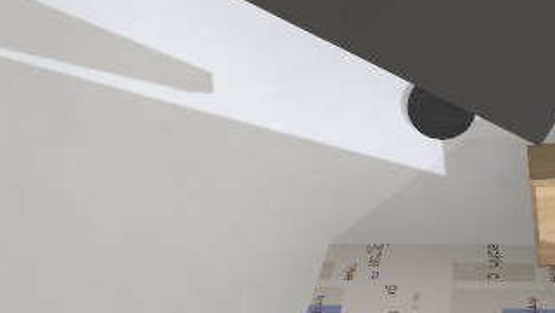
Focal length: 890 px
Question: Say how far the coin near x=436, y=114 is from the spot at pixel x=491, y=300.
A: 3.6 centimetres B: 5.5 centimetres
Answer: B

Question: Say how far the spot at pixel x=443, y=194 is from the spot at pixel x=161, y=118.
A: 6.0 centimetres B: 13.2 centimetres C: 4.0 centimetres D: 8.9 centimetres
Answer: D

Question: Say how far the spot at pixel x=229, y=246 is from the spot at pixel x=87, y=249.
A: 5.0 centimetres B: 1.9 centimetres C: 1.2 centimetres D: 3.1 centimetres
Answer: A

Question: what is distance of the coin near x=436, y=114 to the camera
A: 25.3 centimetres B: 12.9 centimetres
Answer: A

Question: What's the range from the camera to the spot at pixel x=87, y=249?
A: 45.5 centimetres B: 30.1 centimetres
Answer: B

Question: For this image, determine the depth of the spot at pixel x=229, y=246.
A: 135.0 centimetres B: 28.9 centimetres C: 13.4 centimetres D: 62.4 centimetres
Answer: B

